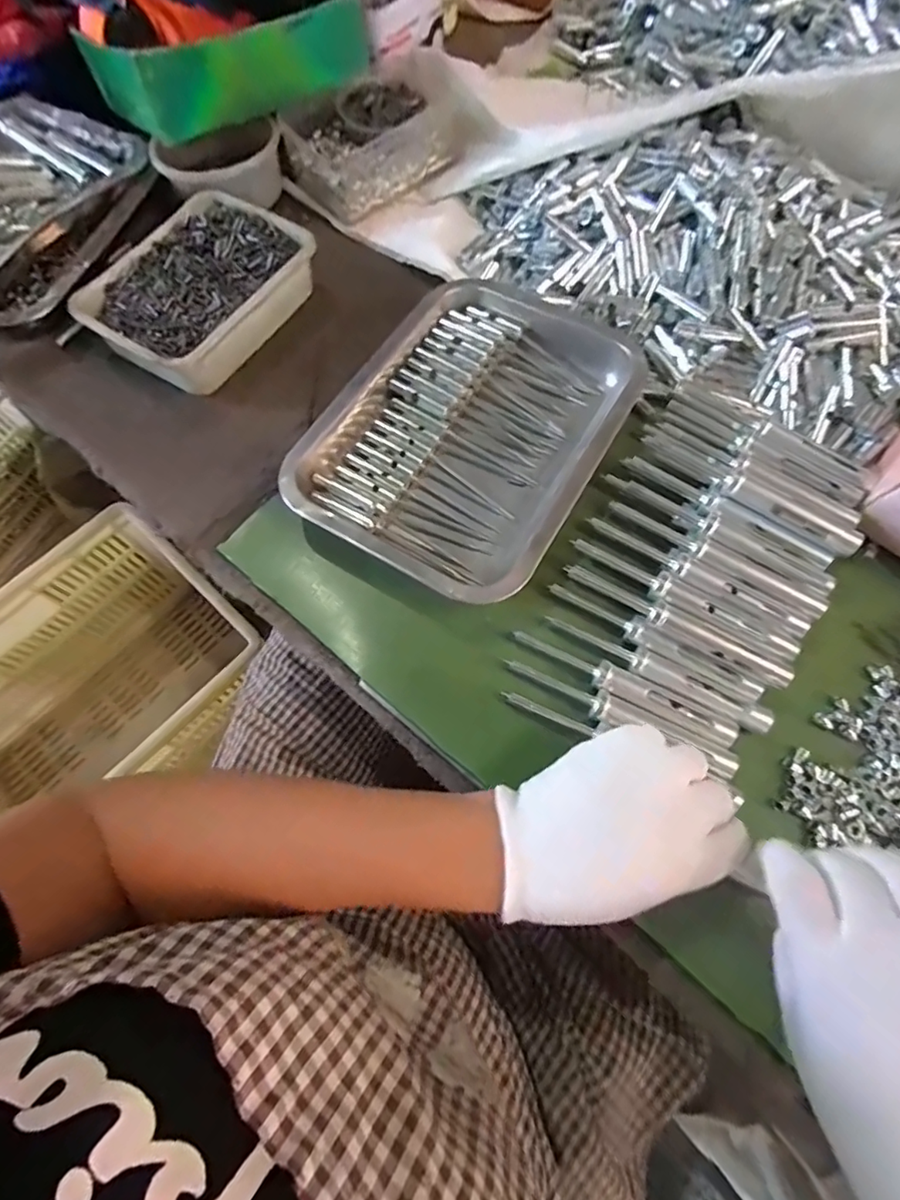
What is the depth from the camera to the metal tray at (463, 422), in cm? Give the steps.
Edge pixels: (539, 298), (383, 561)
Real span parallel to the image plane ≈ 23.3 cm
Span in the image = √((539 - 383)² + (561 - 298)²) = 306 px
Focal length ≈ 530 px
Depth = focal length × real span / span in the image = 530 × 23.3 / 306 = 40.4 cm
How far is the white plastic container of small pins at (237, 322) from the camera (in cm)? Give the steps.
Edge pixels: (274, 213), (127, 362)
Real span parallel to the image plane ≈ 17.7 cm
Span in the image = √((274 - 127)² + (362 - 213)²) = 209 px
Depth = focal length × real span / span in the image = 530 × 17.7 / 209 = 44.9 cm
